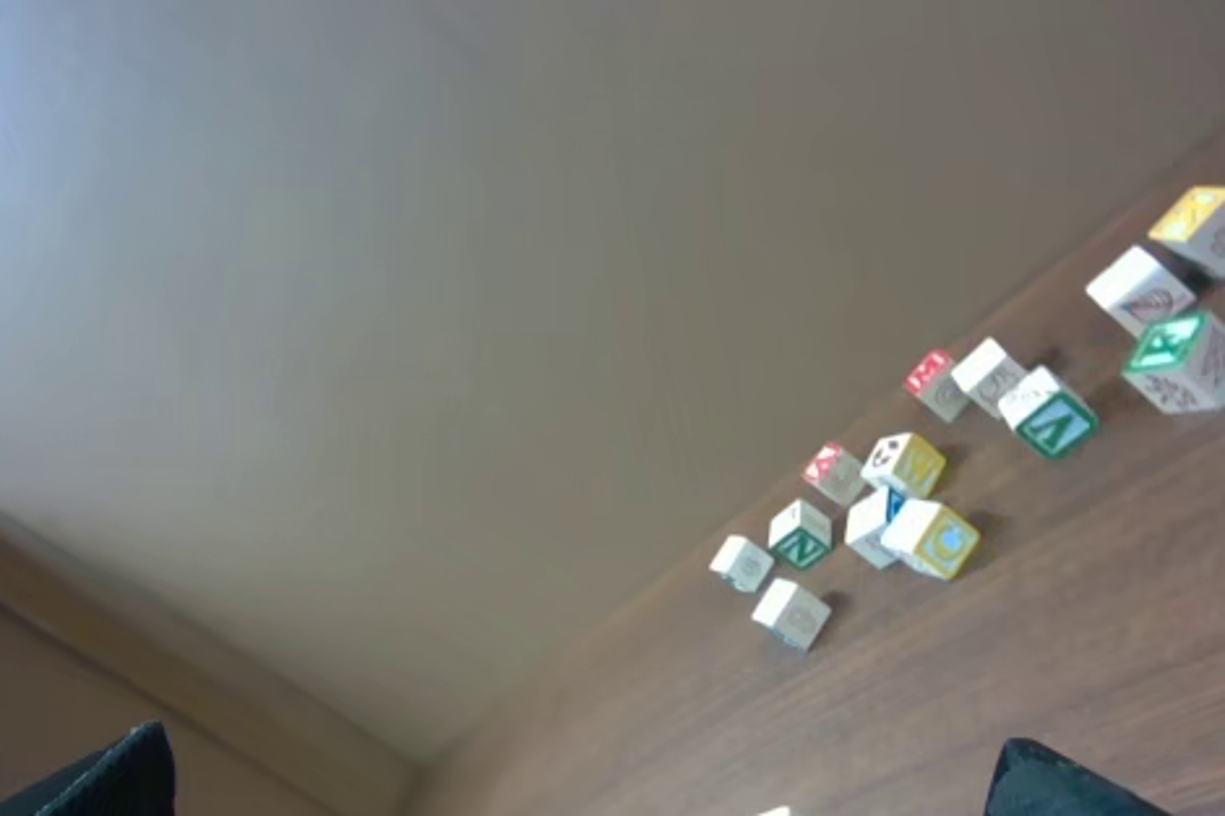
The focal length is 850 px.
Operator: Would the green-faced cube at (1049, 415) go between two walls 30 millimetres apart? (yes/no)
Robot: No
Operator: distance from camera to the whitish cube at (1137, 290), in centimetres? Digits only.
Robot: 40.6
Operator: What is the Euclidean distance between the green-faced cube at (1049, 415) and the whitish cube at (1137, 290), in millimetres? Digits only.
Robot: 72
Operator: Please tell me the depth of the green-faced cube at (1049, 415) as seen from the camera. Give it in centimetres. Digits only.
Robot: 41.5
